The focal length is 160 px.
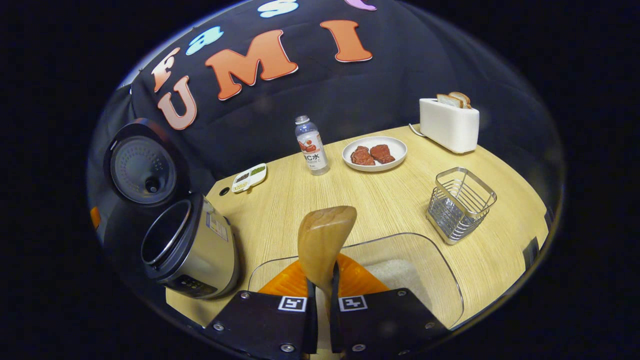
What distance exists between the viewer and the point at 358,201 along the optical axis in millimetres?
350

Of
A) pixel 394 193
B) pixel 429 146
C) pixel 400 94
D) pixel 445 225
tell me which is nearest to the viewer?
pixel 445 225

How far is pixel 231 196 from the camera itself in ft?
1.803

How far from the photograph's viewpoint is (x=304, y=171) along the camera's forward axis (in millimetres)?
537

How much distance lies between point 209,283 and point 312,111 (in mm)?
694

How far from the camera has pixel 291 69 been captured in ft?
1.540

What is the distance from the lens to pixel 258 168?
64.6 centimetres

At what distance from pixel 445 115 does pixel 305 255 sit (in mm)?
522

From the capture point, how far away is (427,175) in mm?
344

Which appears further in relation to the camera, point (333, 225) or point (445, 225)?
point (445, 225)

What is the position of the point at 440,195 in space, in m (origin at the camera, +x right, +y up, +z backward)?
(0.188, -0.021, -0.203)

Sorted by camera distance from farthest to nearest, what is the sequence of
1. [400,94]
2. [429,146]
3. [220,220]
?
[400,94], [429,146], [220,220]

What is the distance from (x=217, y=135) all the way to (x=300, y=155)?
16.57 inches

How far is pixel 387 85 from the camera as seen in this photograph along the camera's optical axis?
0.530m

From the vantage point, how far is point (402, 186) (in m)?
0.347

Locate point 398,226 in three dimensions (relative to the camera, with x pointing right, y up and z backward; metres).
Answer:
(0.143, -0.090, -0.264)

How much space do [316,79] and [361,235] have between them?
0.627 metres

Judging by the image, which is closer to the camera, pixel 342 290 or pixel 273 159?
pixel 342 290

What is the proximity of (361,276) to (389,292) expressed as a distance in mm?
32

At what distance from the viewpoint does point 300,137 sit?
0.414m

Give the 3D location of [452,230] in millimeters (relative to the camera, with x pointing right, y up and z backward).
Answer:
(205, -84, -178)

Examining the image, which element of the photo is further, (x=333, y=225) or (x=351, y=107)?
(x=351, y=107)

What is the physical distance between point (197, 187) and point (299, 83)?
88.4 cm
